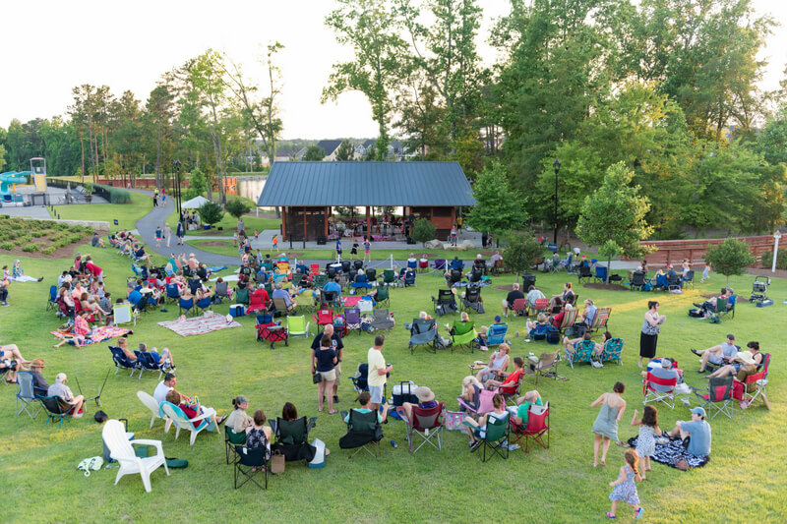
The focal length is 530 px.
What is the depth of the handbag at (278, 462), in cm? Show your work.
Opposite edges: (277, 451), (277, 474)
Real span ≈ 34.4 cm
Span in pixels = 474 − 451 = 23 px
Distance from the camera = focal length × real span ÷ span in pixels = 530 × 34.4 ÷ 23 = 792.7 cm
